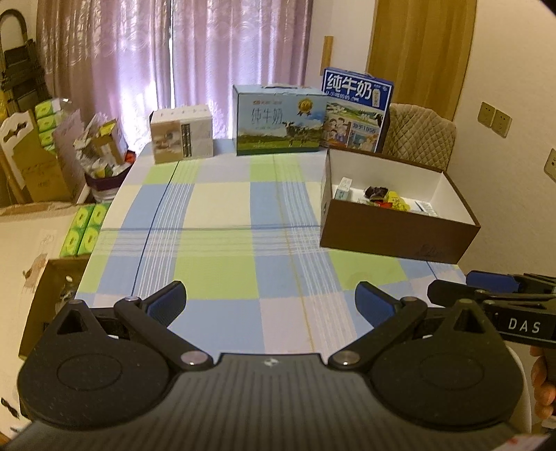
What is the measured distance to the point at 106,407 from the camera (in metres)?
0.036

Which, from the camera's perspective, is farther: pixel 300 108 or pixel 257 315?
pixel 300 108

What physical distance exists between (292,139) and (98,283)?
670 mm

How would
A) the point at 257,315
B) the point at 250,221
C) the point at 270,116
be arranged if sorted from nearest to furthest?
the point at 257,315, the point at 250,221, the point at 270,116

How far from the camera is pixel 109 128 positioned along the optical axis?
103.4cm

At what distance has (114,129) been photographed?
103.9cm

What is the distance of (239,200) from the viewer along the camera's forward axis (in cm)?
62.2

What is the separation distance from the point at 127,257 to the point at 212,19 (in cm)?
148.7

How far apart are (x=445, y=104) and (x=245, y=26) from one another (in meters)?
1.208

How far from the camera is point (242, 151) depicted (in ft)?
2.551

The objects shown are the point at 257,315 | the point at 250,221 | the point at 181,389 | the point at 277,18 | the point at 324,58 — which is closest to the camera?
the point at 181,389

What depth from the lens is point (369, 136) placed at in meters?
0.777

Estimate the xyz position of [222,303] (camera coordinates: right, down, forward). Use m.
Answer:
(-0.080, 0.135, 0.410)

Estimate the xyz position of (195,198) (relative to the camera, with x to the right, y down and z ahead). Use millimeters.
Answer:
(-184, -56, 616)

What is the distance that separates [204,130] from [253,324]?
0.561 m

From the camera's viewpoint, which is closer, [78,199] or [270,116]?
[270,116]

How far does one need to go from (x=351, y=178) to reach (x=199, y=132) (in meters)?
0.447

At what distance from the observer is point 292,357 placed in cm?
6.0

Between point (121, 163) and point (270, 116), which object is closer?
point (270, 116)

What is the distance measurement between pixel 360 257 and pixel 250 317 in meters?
0.255

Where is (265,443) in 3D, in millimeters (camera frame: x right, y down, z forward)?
(-1, 41, 35)

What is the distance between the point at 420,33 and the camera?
64.0cm

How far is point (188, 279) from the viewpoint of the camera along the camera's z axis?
439 millimetres
